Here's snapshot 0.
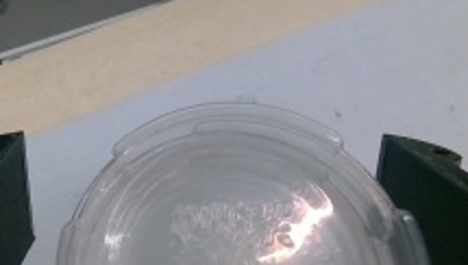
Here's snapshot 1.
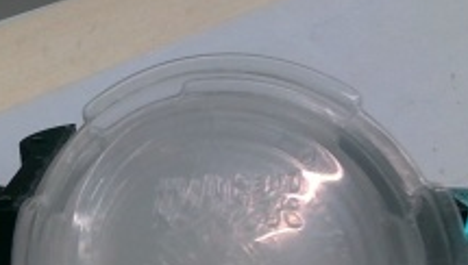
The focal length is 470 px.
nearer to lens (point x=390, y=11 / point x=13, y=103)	point x=13, y=103
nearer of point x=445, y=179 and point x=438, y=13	point x=445, y=179
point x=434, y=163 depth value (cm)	27.4
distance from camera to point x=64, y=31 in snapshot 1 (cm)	29.8
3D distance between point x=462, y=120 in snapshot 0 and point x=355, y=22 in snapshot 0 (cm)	9.1
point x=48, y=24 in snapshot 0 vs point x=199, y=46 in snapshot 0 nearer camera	point x=199, y=46 in snapshot 0
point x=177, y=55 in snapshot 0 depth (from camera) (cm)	32.9
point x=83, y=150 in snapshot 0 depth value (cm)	26.4
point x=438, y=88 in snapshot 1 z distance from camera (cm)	29.6
